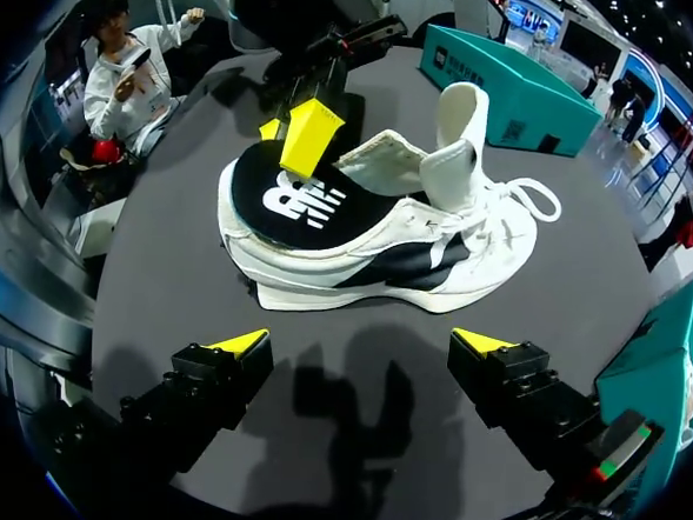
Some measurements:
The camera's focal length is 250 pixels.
I'm trying to tell which is farther from the camera, the spot at pixel 392,301 or the spot at pixel 473,126. Answer in a sentence. The more distant is the spot at pixel 392,301.
Who's closer to the camera, the spot at pixel 448,231 or the spot at pixel 426,414? Answer in a sentence. Pretty sure it's the spot at pixel 448,231.
Estimate the true distance between the spot at pixel 426,414 and the spot at pixel 285,339. Report lengths in centimeters. Tell me briefly. Estimated: 13.8 centimetres.
From where this photo was taken, how far away is the spot at pixel 285,339? Report lengths in centimeters. Tell me briefly. Somewhere near 20.5 centimetres.
How far from the camera would you say the spot at pixel 445,398 is? Report lengths in centimeters. Answer in a sentence. It's roughly 17.9 centimetres from the lens.
What's the distance from my viewpoint to the spot at pixel 265,288? Report lengths in centimeters. Answer in a sentence. I'd say 19.7 centimetres.
